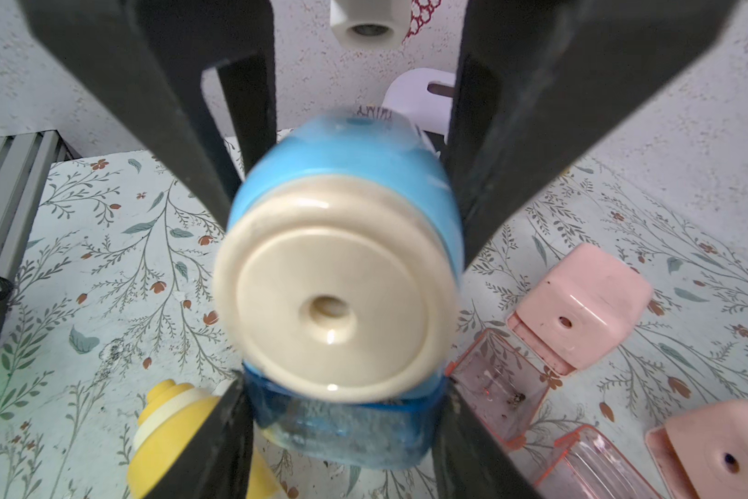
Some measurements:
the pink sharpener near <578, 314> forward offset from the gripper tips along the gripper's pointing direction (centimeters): 9
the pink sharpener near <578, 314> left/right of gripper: right
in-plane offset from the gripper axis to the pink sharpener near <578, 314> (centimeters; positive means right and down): (15, 5)
